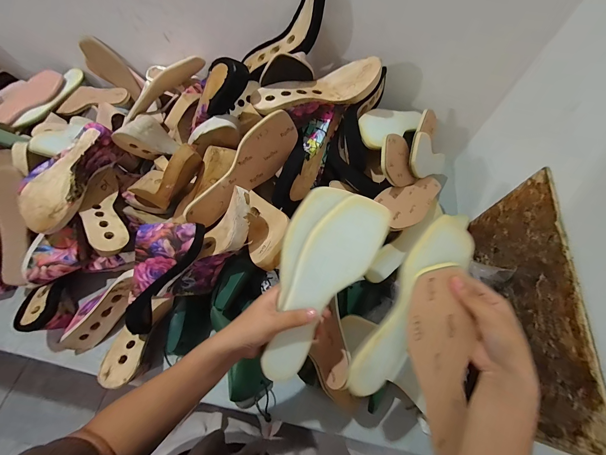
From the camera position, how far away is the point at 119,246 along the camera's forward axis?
1.585ft

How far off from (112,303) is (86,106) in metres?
0.578

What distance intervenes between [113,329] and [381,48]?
83.3cm

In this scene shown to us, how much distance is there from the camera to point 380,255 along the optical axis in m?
0.504

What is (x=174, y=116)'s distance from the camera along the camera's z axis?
540 millimetres

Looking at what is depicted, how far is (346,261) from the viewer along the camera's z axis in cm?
31.6

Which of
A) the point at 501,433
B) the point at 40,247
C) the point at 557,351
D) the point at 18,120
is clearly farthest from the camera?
the point at 18,120

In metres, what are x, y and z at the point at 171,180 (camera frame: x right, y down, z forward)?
(-0.215, -0.077, 0.427)

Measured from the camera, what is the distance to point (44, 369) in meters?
1.124

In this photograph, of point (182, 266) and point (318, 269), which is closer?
point (318, 269)

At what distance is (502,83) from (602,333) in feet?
1.635

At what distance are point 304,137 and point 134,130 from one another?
0.347m

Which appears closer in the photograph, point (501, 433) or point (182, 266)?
point (501, 433)

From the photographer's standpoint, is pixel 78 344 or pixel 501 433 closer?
pixel 501 433

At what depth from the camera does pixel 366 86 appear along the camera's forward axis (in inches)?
17.83

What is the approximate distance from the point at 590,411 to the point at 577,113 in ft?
1.298

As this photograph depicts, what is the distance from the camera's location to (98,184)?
549mm

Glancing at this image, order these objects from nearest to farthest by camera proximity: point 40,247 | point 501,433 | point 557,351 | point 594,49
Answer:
point 501,433 → point 557,351 → point 594,49 → point 40,247

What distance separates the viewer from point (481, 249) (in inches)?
20.86

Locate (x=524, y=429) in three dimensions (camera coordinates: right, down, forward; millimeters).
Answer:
(218, 198, 256)

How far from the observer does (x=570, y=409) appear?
306 mm

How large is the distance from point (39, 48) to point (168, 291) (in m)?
0.945

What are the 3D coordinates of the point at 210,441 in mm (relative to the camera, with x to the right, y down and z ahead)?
(-117, 270, 329)
